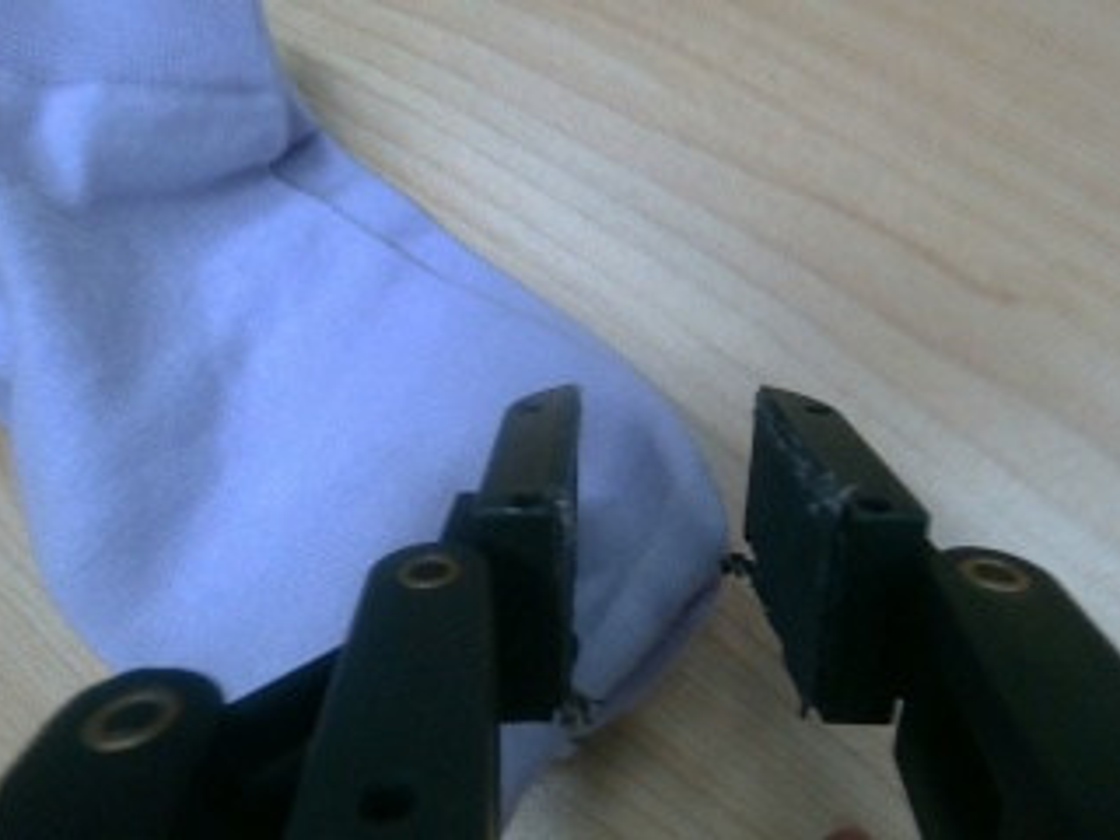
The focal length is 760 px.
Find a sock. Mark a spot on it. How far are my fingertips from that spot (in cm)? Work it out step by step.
Where the fingertips would meet: pixel (650, 463), depth ≈ 11.2 cm
Sock: pixel (243, 351), depth ≈ 11.9 cm
Forward = object depth - fingertip depth = 11.9 - 11.2 = 0.7 cm
Right of the fingertips ≈ -6.3 cm
Down from the fingertips ≈ -1.7 cm
Distance = √(forward² + right² + down²) = √(0.7² + (-6.3)² + (-1.7)²) = 6.6 cm
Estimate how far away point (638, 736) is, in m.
0.120
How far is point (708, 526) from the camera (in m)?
0.104
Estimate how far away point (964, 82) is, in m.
0.154
